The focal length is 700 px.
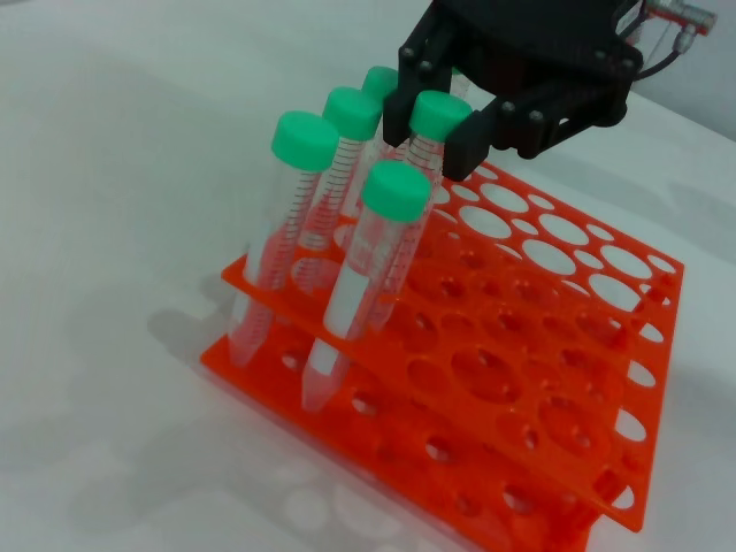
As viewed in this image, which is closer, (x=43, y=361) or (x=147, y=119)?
(x=43, y=361)

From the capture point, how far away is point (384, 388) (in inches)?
11.75

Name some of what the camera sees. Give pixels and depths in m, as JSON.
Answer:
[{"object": "rack", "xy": [496, 432], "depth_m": 0.233}]

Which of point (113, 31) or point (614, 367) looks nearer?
point (614, 367)

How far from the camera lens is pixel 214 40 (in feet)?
1.793

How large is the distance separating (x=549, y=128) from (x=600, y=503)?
12.7cm

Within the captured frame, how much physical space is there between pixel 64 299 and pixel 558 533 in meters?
0.217

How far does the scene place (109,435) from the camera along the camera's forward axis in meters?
0.250

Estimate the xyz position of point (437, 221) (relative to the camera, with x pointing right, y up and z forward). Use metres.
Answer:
(0.042, 0.032, 0.385)

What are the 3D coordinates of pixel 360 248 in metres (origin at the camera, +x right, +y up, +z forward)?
(0.000, 0.010, 0.228)

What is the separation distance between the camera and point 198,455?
25.5 centimetres

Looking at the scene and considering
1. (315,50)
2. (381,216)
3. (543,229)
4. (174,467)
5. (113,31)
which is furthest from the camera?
(315,50)

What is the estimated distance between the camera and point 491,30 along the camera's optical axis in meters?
0.259

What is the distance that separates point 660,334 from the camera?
34.5cm

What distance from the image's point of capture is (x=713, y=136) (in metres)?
0.796

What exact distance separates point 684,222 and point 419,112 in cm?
41.0

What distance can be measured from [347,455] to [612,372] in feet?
0.403

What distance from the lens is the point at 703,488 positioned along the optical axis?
1.098 ft
